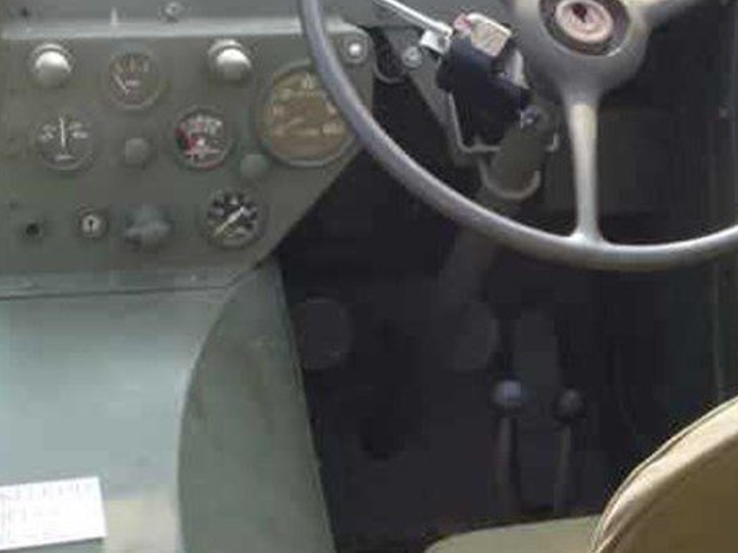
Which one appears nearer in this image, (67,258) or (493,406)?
(67,258)

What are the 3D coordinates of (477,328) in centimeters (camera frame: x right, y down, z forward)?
(18, 9, 295)

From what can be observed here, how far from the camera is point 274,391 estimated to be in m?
2.21

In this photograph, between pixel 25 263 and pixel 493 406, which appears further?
pixel 493 406

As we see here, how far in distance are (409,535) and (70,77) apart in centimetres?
115

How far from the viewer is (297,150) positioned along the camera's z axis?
237 cm

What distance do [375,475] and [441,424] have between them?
0.47 ft

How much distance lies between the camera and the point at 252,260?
2.37 meters

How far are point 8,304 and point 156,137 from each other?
282mm

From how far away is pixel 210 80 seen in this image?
2.31m

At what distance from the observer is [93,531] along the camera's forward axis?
1.90m

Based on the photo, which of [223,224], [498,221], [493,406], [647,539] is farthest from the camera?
[493,406]

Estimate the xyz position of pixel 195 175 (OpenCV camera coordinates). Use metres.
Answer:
(-0.23, -0.13, 2.34)

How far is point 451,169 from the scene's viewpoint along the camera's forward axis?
274cm

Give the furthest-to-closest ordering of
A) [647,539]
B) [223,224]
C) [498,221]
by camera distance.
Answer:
[223,224]
[498,221]
[647,539]

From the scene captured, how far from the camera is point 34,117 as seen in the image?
7.43 feet

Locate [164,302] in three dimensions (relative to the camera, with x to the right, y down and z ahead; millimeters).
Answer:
(-262, 33, 2291)

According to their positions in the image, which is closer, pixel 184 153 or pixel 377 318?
pixel 184 153

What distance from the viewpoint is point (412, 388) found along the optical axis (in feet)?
9.85

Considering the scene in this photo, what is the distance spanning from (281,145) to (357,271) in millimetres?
668

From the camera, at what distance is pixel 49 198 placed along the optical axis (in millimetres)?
2293

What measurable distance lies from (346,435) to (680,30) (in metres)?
0.89

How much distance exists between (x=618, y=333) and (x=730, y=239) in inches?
39.6
